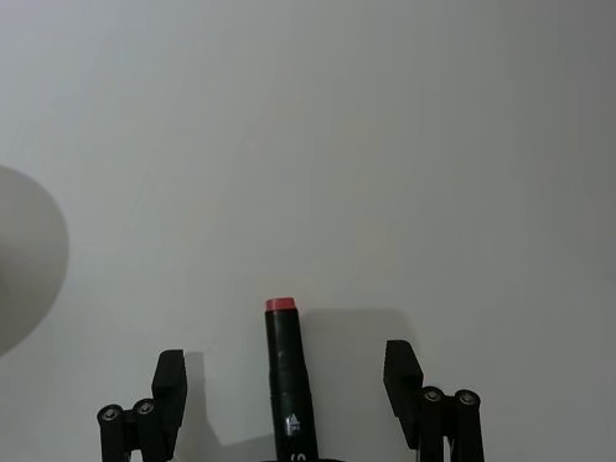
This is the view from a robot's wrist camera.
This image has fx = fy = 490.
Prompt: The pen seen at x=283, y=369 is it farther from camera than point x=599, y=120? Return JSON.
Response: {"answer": false}

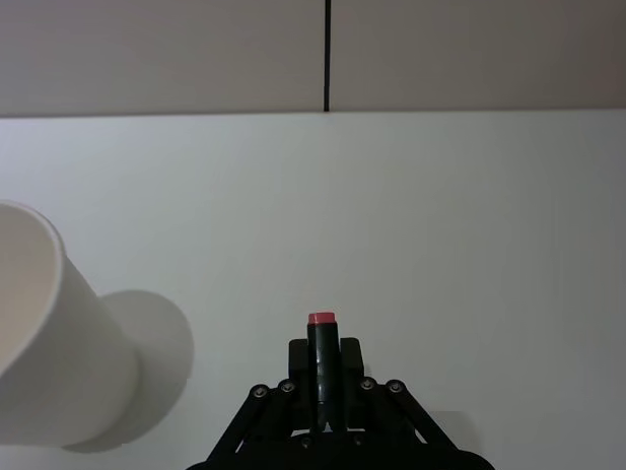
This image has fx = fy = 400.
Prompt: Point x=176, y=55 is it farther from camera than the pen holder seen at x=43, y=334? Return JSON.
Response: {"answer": true}

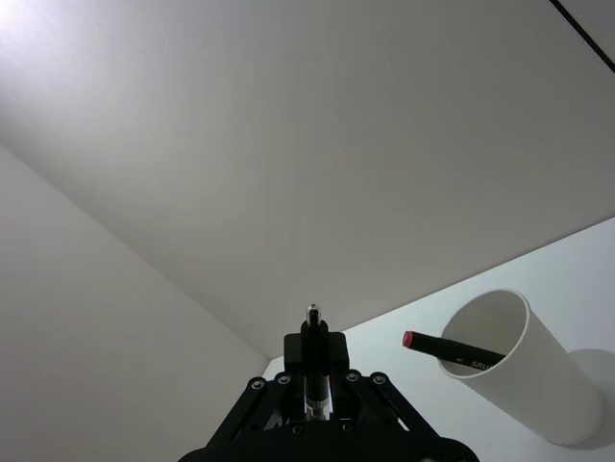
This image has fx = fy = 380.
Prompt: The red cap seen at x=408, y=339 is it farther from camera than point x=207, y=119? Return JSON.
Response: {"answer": false}

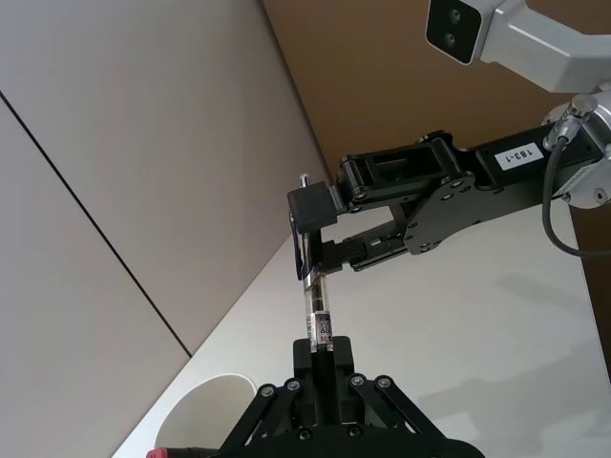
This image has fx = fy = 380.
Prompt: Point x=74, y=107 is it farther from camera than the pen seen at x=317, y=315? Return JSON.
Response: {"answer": true}

